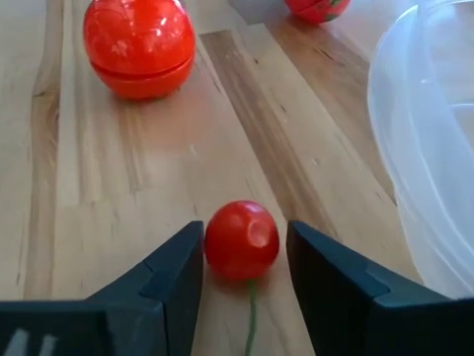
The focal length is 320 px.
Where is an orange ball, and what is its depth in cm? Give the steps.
Location: (139, 38)
Edge pixels: (86, 49), (195, 49)
Apparent span = 195 - 86 = 109 px
Real span ~ 5.2 cm
Depth = focal length * real span / apparent span = 320 * 5.2 / 109 = 15.3 cm
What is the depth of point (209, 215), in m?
0.127
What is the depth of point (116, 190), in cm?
13.7
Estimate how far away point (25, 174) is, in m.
0.145
